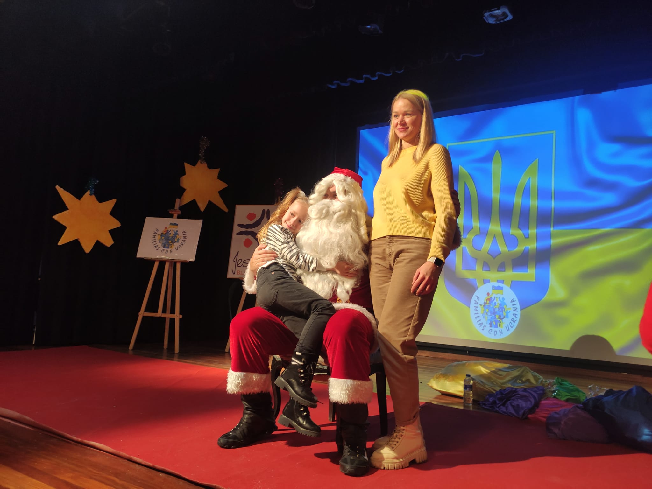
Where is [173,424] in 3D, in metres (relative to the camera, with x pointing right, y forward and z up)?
(-0.71, 2.21, -0.83)

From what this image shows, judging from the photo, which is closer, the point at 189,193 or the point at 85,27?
the point at 85,27

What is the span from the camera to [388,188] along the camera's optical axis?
1949 millimetres

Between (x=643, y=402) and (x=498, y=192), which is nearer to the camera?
(x=643, y=402)

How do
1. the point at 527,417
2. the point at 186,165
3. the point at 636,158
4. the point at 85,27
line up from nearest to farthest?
the point at 527,417 < the point at 636,158 < the point at 85,27 < the point at 186,165

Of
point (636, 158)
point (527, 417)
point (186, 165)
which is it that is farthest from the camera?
point (186, 165)

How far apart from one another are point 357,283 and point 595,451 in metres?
1.22

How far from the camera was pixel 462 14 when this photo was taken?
394cm

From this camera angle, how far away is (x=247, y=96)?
18.3ft

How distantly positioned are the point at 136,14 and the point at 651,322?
15.1 ft

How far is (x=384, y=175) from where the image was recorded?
2016 millimetres

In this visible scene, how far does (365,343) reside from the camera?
1.77 m

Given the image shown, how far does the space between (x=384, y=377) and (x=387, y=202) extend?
733 millimetres

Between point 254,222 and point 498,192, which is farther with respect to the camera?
point 254,222

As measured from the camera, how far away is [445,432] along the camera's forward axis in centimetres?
222

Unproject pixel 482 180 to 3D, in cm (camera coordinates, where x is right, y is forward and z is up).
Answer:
(142, 434, 58)

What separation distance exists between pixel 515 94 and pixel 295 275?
3.24 metres

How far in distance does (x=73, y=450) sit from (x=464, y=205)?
359 centimetres

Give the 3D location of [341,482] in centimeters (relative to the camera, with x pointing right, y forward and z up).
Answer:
(5, 157, -78)

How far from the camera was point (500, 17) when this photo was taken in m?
3.90

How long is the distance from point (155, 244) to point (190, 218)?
89 centimetres

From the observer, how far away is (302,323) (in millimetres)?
1973

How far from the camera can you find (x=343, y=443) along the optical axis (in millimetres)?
1774
